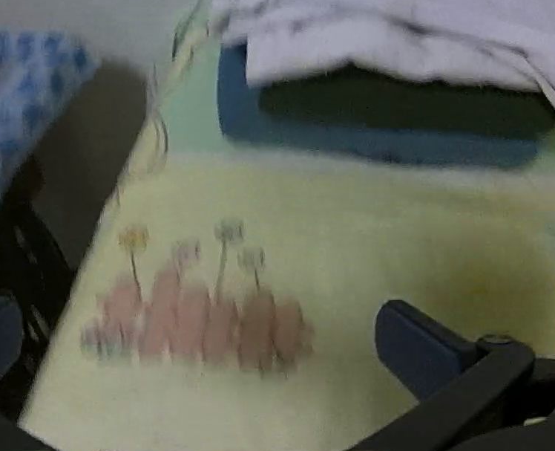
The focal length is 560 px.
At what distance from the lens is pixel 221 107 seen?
35.5 cm

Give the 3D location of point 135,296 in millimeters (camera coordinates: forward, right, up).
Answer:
(319, -83, -43)

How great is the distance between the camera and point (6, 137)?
42.0 cm

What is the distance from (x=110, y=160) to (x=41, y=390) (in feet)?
1.613

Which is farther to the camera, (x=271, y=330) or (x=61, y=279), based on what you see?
(x=61, y=279)

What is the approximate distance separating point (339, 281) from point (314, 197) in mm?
64

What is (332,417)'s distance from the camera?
278 millimetres

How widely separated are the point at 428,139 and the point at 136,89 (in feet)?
1.315

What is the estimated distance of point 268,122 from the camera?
35.3 cm

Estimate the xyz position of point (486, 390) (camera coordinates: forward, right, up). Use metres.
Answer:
(0.083, 0.034, -0.027)

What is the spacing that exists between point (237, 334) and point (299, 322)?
0.036 m

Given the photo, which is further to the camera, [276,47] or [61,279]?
[61,279]

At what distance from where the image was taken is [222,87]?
349 mm

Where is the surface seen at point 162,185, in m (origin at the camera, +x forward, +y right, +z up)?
(0.369, -0.078, 0.027)

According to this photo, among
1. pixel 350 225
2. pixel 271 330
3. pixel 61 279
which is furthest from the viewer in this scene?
pixel 61 279

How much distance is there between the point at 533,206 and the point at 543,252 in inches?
1.48

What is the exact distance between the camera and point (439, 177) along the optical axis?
371 mm

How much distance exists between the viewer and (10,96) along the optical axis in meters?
0.445

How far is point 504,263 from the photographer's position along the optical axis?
332mm

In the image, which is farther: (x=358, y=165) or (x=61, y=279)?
(x=61, y=279)

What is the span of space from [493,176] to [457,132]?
5.6cm

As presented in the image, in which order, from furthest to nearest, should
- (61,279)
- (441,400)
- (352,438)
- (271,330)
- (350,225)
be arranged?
1. (61,279)
2. (350,225)
3. (271,330)
4. (352,438)
5. (441,400)

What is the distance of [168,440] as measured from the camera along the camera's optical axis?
269mm
